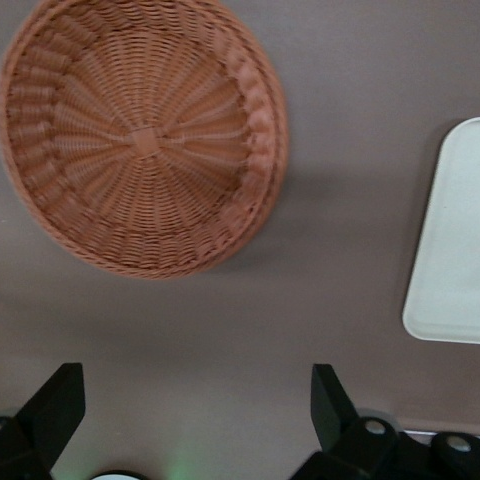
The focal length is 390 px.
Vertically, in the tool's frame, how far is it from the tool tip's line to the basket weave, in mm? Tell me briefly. The basket weave is 143 millimetres up.
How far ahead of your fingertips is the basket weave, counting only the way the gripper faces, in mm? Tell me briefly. Approx. 279 millimetres.
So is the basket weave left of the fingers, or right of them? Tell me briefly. Left, judging by the image.
